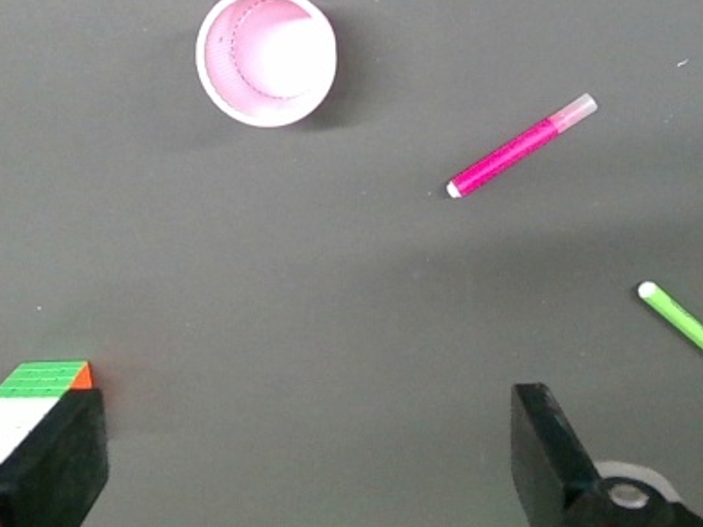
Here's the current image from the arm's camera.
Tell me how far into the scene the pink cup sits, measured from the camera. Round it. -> Close to 54 centimeters.
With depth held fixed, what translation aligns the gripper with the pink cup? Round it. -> 6 centimeters to the left and 12 centimeters up should do it.
